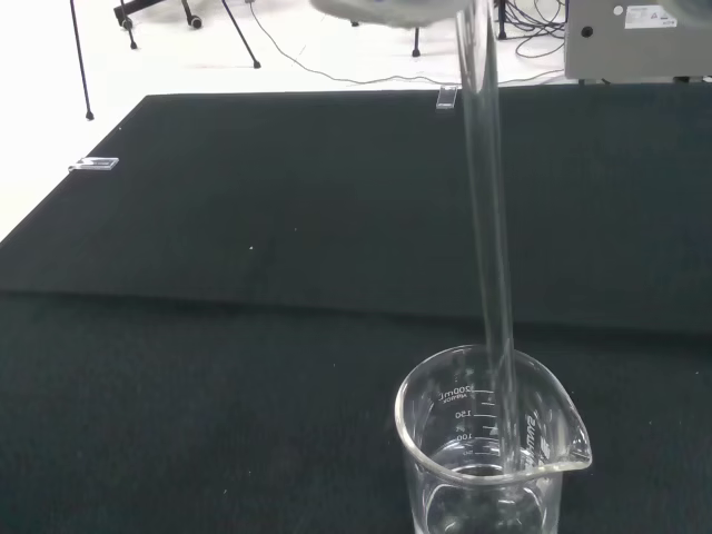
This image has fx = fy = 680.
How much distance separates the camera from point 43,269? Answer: Roughly 53.7 cm.
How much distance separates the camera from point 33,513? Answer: Roughly 36.6 cm.
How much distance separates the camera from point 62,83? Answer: Roughly 290.4 cm.
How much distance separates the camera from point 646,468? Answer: Roughly 34.6 cm.
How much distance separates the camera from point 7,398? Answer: Roughly 43.4 cm.
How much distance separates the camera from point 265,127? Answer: Roughly 68.2 cm.
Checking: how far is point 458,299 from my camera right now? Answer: Roughly 45.6 cm.
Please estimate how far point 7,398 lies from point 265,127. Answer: Roughly 35.8 cm.
